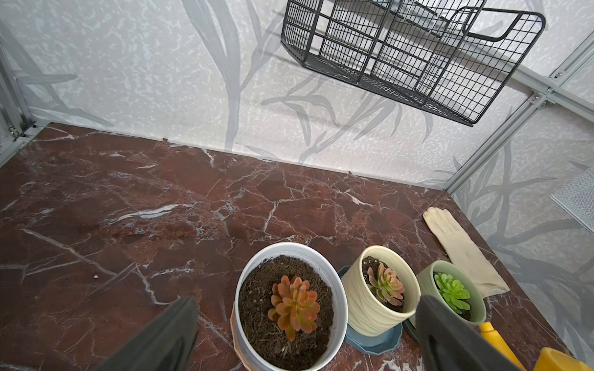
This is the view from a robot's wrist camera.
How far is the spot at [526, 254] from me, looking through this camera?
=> Roughly 640 mm
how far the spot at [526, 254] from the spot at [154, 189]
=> Roughly 968 mm
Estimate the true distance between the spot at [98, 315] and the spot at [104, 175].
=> Roughly 232 mm
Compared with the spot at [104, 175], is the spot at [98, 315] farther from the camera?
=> No
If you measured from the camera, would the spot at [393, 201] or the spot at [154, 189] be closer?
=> The spot at [154, 189]
